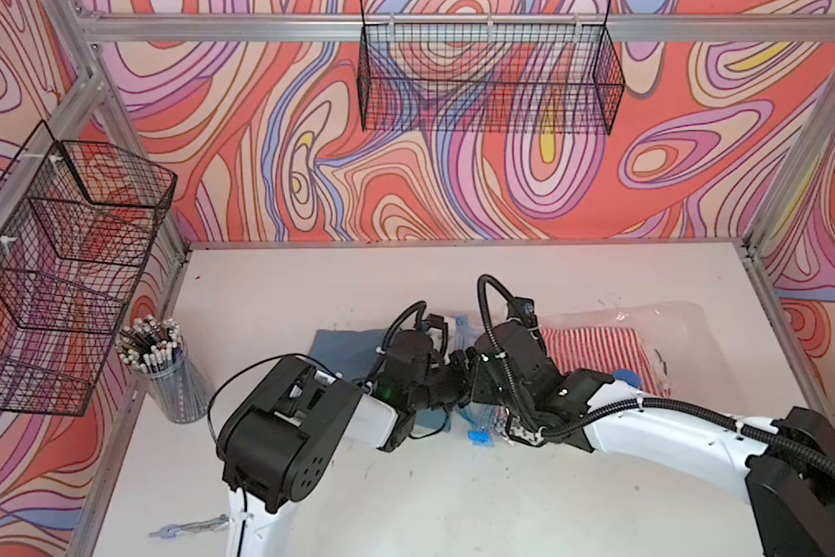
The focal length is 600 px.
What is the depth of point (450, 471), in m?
0.926
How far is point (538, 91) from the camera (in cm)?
103.1
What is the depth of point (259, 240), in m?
1.259
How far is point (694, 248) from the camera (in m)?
1.268
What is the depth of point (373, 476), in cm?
91.6
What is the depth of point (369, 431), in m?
0.763
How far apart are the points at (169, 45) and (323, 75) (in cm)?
23.9
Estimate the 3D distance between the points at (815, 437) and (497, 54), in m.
0.741
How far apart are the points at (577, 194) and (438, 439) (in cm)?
57.5
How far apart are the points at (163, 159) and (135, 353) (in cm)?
43.1
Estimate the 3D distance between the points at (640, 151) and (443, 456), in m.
0.654
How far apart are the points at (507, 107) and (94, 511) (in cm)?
92.9
